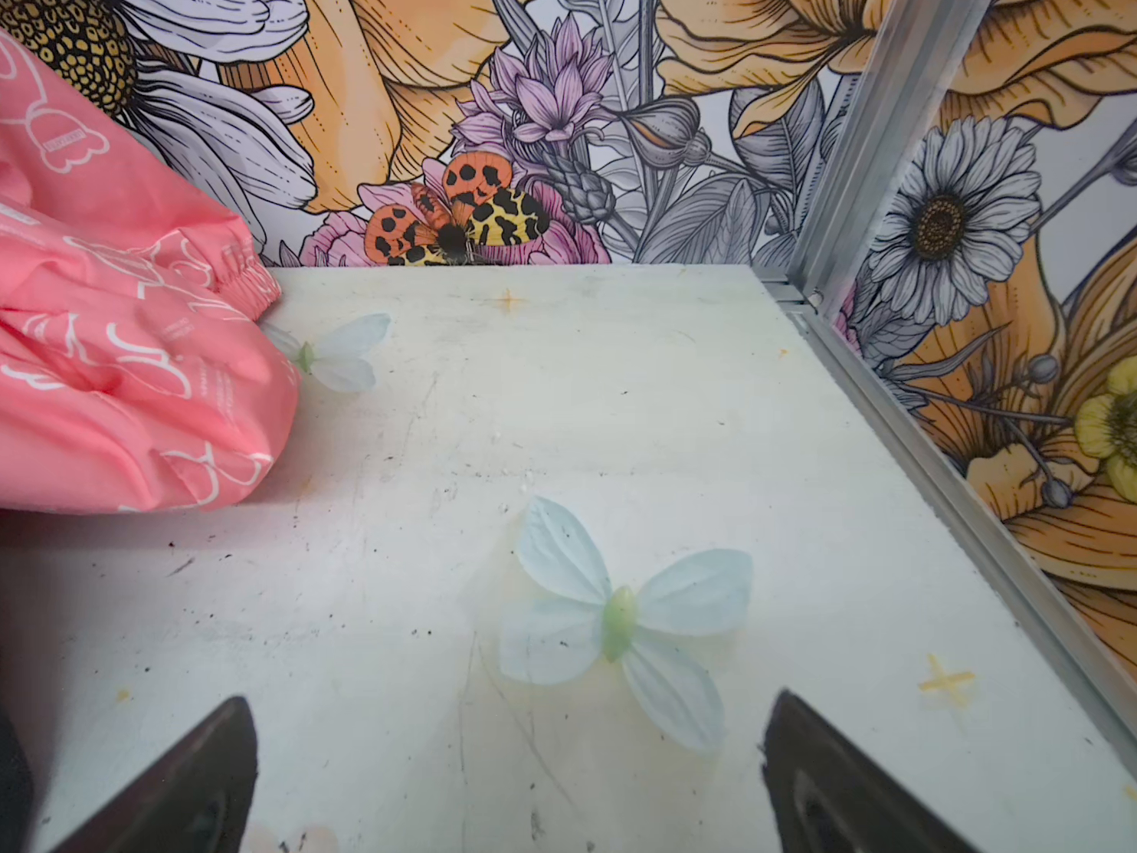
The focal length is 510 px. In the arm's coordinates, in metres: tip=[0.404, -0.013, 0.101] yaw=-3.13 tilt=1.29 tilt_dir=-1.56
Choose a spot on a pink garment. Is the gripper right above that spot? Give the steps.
Pink garment: pixel (31, 355)
Spot straight below the gripper: (504, 843)
Offset right in the image ≈ -0.166 m
Offset up in the image ≈ 0.115 m
Image right, in the arm's axes = (cos(yaw), sin(yaw)) = (cos(-3.13), sin(-3.13)) = (-1.000, -0.012)
Image up, in the arm's axes = (-sin(yaw), cos(yaw)) = (0.012, -1.000)
Move = offset right × image right + offset up × image up = -0.166 × (-1.000, -0.012) + 0.115 × (0.012, -1.000) = (0.167, -0.113) m
New position = tip + move = (0.404, -0.013) + (0.167, -0.113) = (0.571, -0.126) m
Length of the move = √(0.167² + (-0.113)²) = 0.202 m
Lined up (within 0.02 m)? 0.202 ≥ 0.02, so no
